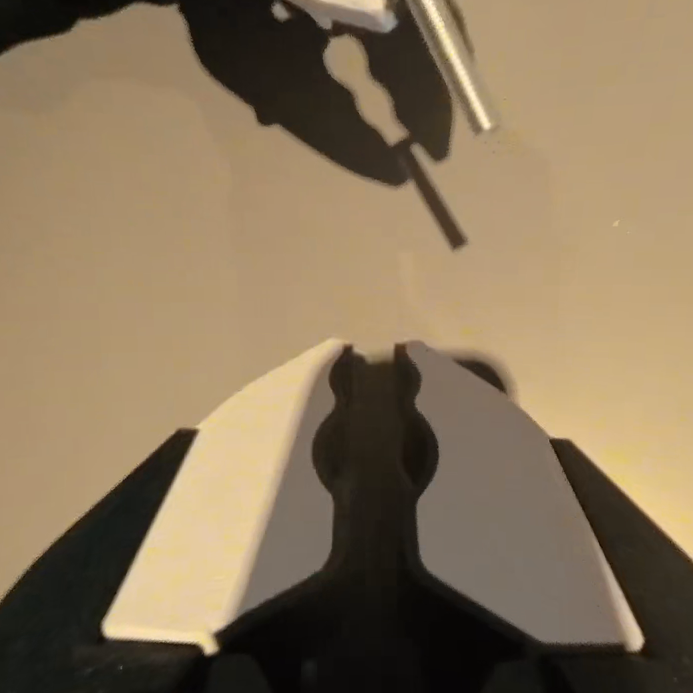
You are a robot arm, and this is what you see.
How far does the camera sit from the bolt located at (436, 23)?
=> I'd say 100 millimetres.
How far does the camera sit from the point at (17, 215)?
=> I'd say 229 millimetres.
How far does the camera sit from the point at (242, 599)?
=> I'd say 64 millimetres.
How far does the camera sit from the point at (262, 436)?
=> I'd say 91 millimetres.
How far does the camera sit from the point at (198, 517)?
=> I'd say 76 millimetres.
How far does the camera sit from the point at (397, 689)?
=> I'd say 138 millimetres.
